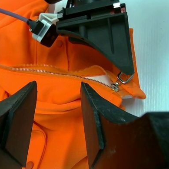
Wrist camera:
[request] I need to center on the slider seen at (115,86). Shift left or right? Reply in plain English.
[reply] From the hand's current position, the slider seen at (115,86) is to the right.
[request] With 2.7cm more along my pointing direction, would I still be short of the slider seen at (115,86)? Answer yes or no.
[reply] yes
